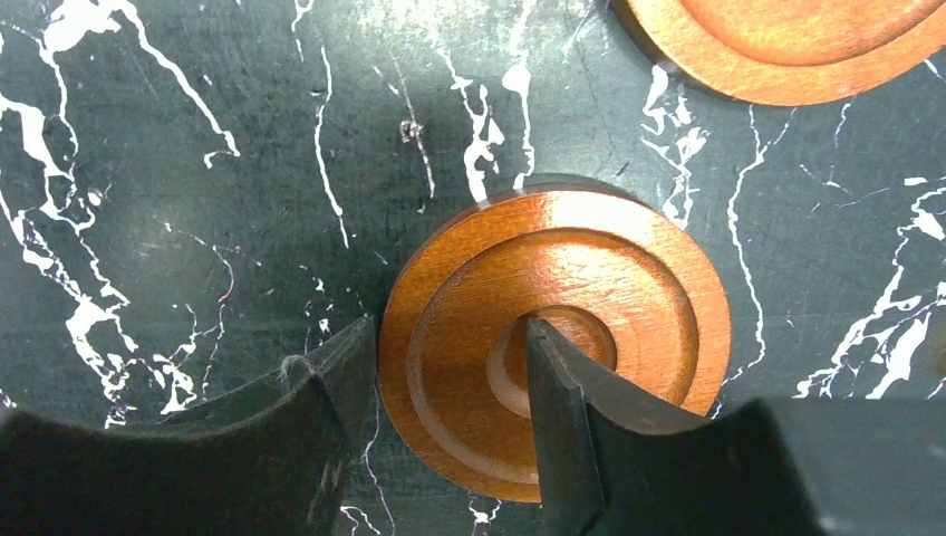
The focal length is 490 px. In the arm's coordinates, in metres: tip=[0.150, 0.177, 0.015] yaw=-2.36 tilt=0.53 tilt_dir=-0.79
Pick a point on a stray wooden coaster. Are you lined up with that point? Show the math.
Stray wooden coaster: at (790, 53)
Where the gripper would land: (448, 330)
Offset right in the picture ≈ 0.088 m
Offset up in the picture ≈ 0.079 m
Picture right, in the arm's axes = (cos(yaw), sin(yaw)) = (cos(-2.36), sin(-2.36)) = (-0.710, -0.704)
Picture up, in the arm's axes = (-sin(yaw), cos(yaw)) = (0.704, -0.710)
Move = offset right × picture right + offset up × picture up = 0.088 × (-0.710, -0.704) + 0.079 × (0.704, -0.710) = (-0.007, -0.118) m
Target = tip + move = (0.150, 0.177) + (-0.007, -0.118) = (0.143, 0.059) m
Distance to move = √((-0.007)² + (-0.118)²) = 0.118 m
Lined up (within 0.02 m)? 0.118 ≥ 0.02, so no
